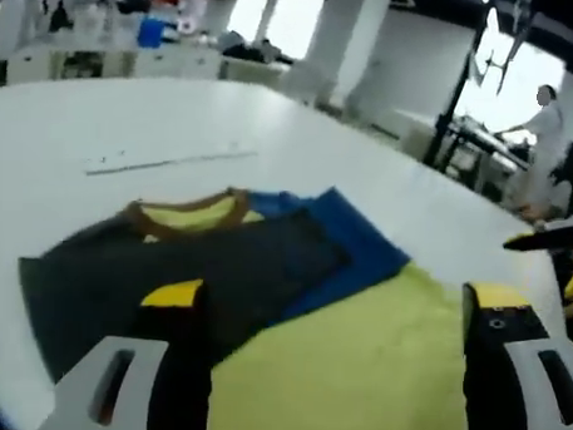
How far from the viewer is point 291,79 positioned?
7.667 feet

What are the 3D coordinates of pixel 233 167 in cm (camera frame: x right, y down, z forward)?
(-7.6, -6.6, 37.3)

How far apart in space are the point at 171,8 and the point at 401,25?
486.1cm

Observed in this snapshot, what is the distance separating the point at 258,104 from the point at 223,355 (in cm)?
71.3

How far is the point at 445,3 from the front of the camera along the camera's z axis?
2.671 m

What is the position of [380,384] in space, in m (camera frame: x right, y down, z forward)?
(0.058, 0.122, 0.151)

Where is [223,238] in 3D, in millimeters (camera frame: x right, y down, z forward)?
(-59, 23, 244)

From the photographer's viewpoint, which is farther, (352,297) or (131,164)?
(131,164)

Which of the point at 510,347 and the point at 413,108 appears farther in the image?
the point at 413,108

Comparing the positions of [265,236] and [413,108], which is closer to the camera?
[265,236]

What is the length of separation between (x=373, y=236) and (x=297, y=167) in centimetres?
19.5

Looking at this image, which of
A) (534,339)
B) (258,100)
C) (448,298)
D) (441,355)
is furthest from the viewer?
(258,100)

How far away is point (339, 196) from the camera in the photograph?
1.091 ft

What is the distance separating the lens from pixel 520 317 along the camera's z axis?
2.34 inches

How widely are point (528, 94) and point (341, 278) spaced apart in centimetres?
446.5

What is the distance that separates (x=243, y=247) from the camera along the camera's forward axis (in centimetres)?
24.2

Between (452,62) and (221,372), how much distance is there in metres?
4.926

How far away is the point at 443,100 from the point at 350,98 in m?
1.624

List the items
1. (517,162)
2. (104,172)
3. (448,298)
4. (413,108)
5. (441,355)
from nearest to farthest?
(441,355)
(448,298)
(104,172)
(517,162)
(413,108)

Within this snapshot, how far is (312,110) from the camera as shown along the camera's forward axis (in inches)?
34.36

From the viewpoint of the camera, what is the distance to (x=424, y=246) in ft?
1.038

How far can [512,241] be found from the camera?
254mm

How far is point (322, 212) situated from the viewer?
1.032 feet
